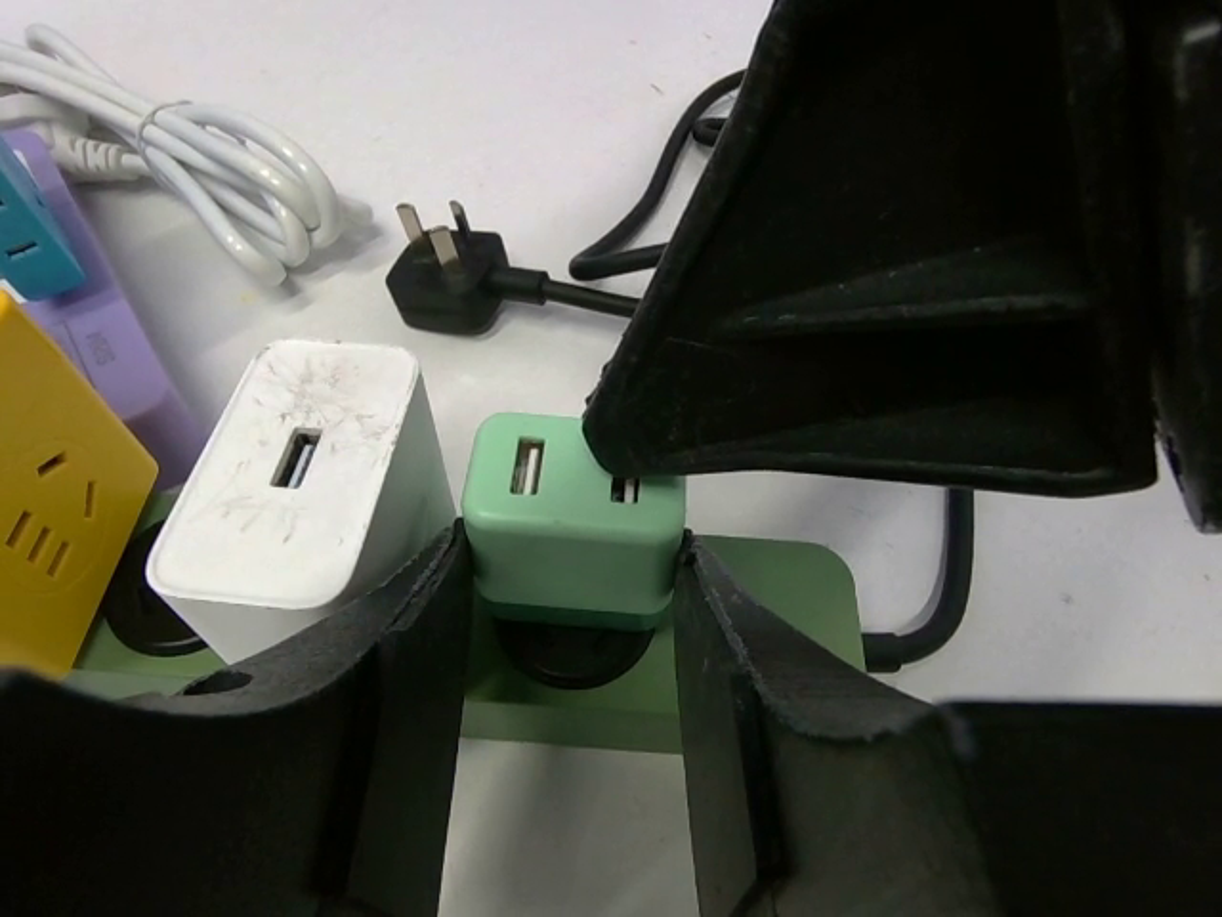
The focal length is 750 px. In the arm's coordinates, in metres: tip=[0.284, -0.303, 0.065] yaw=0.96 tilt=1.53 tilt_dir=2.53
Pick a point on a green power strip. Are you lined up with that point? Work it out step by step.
Green power strip: pixel (787, 597)
Spot straight below the gripper: (578, 552)
Gap right in the picture ≈ 0.049 m
Gap up in the picture ≈ 0.005 m (as if seen from straight overhead; perspective puts the point's pixel below the landing spot)
Picture right, in the arm's axes = (cos(yaw), sin(yaw)) = (cos(0.96), sin(0.96)) = (0.574, 0.819)
Picture up, in the arm's axes = (-sin(yaw), cos(yaw)) = (-0.819, 0.574)
Move = gap right × picture right + gap up × picture up = 0.049 × (0.574, 0.819) + 0.005 × (-0.819, 0.574) = (0.024, 0.043) m
New position = tip + move = (0.284, -0.303) + (0.024, 0.043) = (0.308, -0.260) m
Length of the move = √(0.024² + 0.043²) = 0.049 m
Lined up (within 0.02 m)? 0.049 ≥ 0.02, so no
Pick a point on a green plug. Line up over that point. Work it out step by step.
Green plug: pixel (573, 514)
Spot straight below the gripper: (578, 552)
Gap right in the picture ≈ -0.001 m
Gap up in the picture ≈ -0.004 m
Picture right, in the arm's axes = (cos(yaw), sin(yaw)) = (cos(0.96), sin(0.96)) = (0.574, 0.819)
Picture up, in the arm's axes = (-sin(yaw), cos(yaw)) = (-0.819, 0.574)
Move = gap right × picture right + gap up × picture up = -0.001 × (0.574, 0.819) + (-0.004) × (-0.819, 0.574) = (0.003, -0.003) m
New position = tip + move = (0.284, -0.303) + (0.003, -0.003) = (0.287, -0.306) m
Length of the move = √(0.003² + (-0.003)²) = 0.004 m
Lined up before the move (within 0.02 m)? 0.004 < 0.02, so yes
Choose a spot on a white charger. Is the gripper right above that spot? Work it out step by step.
White charger: pixel (287, 497)
Spot straight below the gripper: (578, 552)
Gap right in the picture ≈ -0.046 m
Gap up in the picture ≈ -0.010 m (as if seen from straight overhead; perspective puts the point's pixel above the landing spot)
Picture right, in the arm's axes = (cos(yaw), sin(yaw)) = (cos(0.96), sin(0.96)) = (0.574, 0.819)
Picture up, in the arm's axes = (-sin(yaw), cos(yaw)) = (-0.819, 0.574)
Move = gap right × picture right + gap up × picture up = -0.046 × (0.574, 0.819) + (-0.010) × (-0.819, 0.574) = (-0.018, -0.043) m
New position = tip + move = (0.284, -0.303) + (-0.018, -0.043) = (0.266, -0.346) m
Length of the move = √((-0.018)² + (-0.043)²) = 0.047 m
Lined up (within 0.02 m)? 0.047 ≥ 0.02, so no
